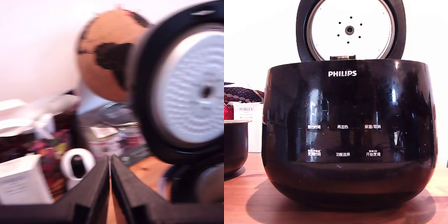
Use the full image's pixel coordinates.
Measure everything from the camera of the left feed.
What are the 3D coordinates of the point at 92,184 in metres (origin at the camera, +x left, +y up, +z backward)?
(0.009, -0.031, -0.094)

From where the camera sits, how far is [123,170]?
0.354 feet

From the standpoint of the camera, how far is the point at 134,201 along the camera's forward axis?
0.080m

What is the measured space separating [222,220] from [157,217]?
15 mm

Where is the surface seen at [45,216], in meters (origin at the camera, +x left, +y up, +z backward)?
(0.017, -0.026, -0.054)

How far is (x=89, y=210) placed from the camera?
7.4 centimetres

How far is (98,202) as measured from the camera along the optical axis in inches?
3.53

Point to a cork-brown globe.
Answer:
(106,54)

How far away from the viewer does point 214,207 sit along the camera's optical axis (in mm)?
57

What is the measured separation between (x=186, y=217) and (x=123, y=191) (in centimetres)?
3.8

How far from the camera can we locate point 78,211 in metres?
0.061

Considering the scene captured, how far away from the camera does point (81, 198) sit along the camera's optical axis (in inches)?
3.25

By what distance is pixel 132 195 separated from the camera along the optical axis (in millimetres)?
85

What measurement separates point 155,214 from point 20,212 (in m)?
0.034

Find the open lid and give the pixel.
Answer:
[195, 87]
